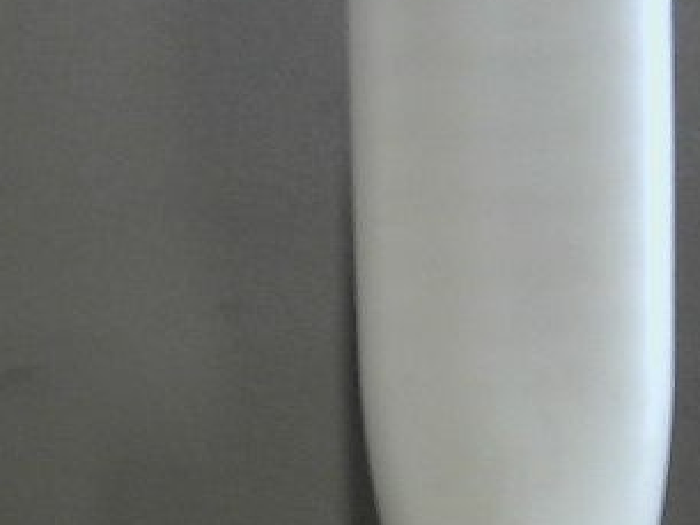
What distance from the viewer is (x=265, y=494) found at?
0.732 feet

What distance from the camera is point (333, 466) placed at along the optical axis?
22.2cm

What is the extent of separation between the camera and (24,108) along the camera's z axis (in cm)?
24.0

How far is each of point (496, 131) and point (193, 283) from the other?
10.9 cm

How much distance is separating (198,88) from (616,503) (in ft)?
0.463

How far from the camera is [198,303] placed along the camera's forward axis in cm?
23.0

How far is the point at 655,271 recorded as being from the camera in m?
0.141

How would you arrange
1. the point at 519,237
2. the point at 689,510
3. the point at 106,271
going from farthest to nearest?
the point at 106,271
the point at 689,510
the point at 519,237

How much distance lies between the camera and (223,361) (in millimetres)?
228

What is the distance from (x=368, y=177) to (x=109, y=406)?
0.362ft

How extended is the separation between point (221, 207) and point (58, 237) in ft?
0.118

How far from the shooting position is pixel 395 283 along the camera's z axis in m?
0.139

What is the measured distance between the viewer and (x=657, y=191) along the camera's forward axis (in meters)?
0.145

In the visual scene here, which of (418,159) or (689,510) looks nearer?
(418,159)

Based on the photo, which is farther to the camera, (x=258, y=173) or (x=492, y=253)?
(x=258, y=173)

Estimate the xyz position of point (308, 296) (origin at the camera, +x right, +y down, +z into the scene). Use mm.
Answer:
(-9, 7, 227)

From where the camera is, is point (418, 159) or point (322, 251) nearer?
point (418, 159)

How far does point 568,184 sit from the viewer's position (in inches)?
5.38

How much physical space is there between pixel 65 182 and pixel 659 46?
137 millimetres

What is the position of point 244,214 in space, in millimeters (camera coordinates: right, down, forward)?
(-22, -10, 231)

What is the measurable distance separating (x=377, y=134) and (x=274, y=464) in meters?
0.102

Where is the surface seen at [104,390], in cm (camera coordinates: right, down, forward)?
(-5.3, 2.8, 23.0)

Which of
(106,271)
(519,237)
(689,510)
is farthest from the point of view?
(106,271)
